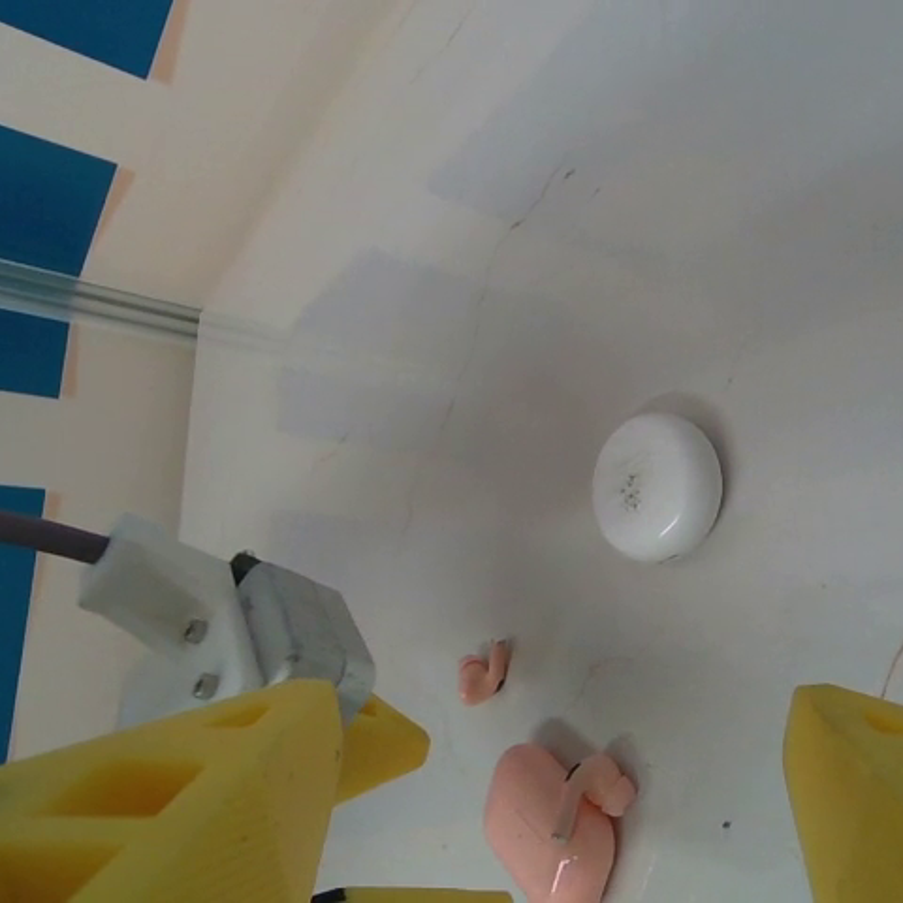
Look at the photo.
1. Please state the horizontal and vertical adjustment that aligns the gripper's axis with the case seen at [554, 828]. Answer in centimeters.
0.2 cm left, 14.9 cm down.
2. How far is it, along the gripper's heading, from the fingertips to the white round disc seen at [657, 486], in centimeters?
13.3 cm.
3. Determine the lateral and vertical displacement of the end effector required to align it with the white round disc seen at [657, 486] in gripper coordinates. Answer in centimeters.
3.0 cm right, 4.1 cm down.
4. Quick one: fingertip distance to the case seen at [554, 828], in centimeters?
17.6 cm.
